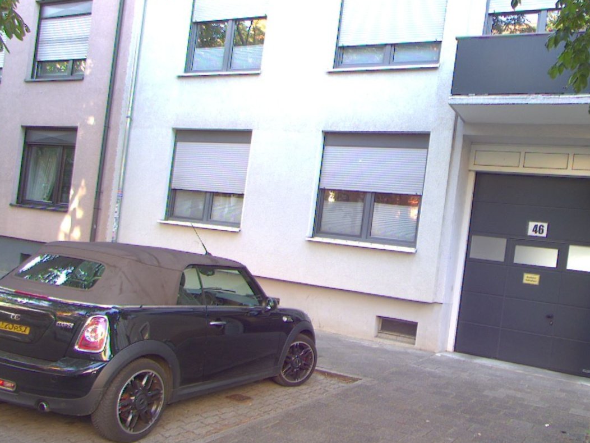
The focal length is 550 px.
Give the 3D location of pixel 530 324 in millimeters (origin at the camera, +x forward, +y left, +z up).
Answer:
(8483, -3834, -1590)

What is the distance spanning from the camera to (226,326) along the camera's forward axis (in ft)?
17.2

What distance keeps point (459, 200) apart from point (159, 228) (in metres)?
6.48

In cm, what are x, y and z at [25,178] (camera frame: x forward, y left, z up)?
(1538, 665, 96)

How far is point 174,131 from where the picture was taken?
12.5m

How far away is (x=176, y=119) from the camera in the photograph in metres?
12.4

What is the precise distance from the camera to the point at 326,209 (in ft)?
33.9

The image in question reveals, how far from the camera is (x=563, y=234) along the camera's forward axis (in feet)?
27.5

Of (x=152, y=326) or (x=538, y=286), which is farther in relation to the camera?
(x=538, y=286)

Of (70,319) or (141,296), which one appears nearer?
(70,319)

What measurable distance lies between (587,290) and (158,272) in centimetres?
658

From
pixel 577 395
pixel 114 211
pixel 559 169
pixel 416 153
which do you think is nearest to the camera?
pixel 577 395

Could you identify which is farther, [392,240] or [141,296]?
[392,240]

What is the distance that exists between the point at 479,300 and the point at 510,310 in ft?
1.78

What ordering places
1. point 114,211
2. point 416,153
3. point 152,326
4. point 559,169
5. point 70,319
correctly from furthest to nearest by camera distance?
1. point 114,211
2. point 416,153
3. point 559,169
4. point 152,326
5. point 70,319

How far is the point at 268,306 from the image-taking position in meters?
5.91

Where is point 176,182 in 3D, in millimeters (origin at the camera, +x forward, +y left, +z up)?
(12365, 2424, 757)

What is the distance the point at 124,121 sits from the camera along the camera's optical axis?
1327 centimetres

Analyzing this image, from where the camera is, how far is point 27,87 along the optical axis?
15.3 metres

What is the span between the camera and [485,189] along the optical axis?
9.21 m

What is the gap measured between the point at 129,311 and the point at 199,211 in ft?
25.7

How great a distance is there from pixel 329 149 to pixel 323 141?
7.6 inches

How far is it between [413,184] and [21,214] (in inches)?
407
